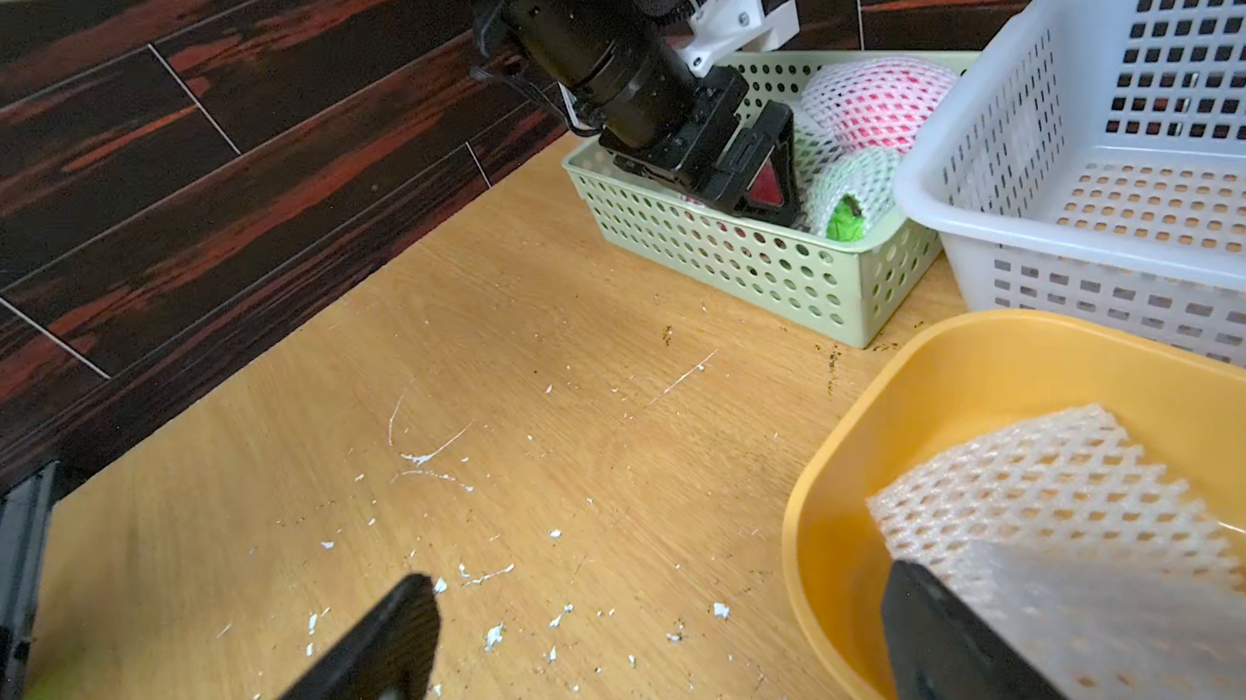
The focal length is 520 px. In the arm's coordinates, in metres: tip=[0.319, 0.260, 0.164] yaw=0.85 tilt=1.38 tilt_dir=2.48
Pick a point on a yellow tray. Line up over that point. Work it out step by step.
Yellow tray: at (1026, 354)
Where the gripper would land: below the picture
Offset right in the picture ≈ 0.137 m
Offset up in the picture ≈ 0.121 m
Picture right, in the arm's axes = (cos(yaw), sin(yaw)) = (cos(0.85), sin(0.85)) = (0.660, 0.751)
Picture up, in the arm's axes = (-sin(yaw), cos(yaw)) = (-0.751, 0.660)
Move = offset right * picture right + offset up * picture up = 0.137 * (0.660, 0.751) + 0.121 * (-0.751, 0.660) = (0.000, 0.183) m
Goal = tip + move = (0.319, 0.260) + (0.000, 0.183) = (0.319, 0.443) m
Distance to move = sqrt(0.000^2 + 0.183^2) = 0.183 m
Lined up to begin with (within 0.02 m)? 0.183 >= 0.02, so no
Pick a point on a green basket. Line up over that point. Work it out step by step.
Green basket: at (744, 258)
Where the gripper would land: below the picture
Offset right in the picture ≈ 0.030 m
Offset up in the picture ≈ 0.243 m
Picture right, in the arm's axes = (cos(yaw), sin(yaw)) = (cos(0.85), sin(0.85)) = (0.660, 0.751)
Picture up, in the arm's axes = (-sin(yaw), cos(yaw)) = (-0.751, 0.660)
Move = offset right * picture right + offset up * picture up = 0.030 * (0.660, 0.751) + 0.243 * (-0.751, 0.660) = (-0.163, 0.183) m
Goal = tip + move = (0.319, 0.260) + (-0.163, 0.183) = (0.156, 0.443) m
Distance to move = sqrt((-0.163)^2 + 0.183^2) = 0.245 m
Lined up to begin with (within 0.02 m)? 0.245 >= 0.02, so no
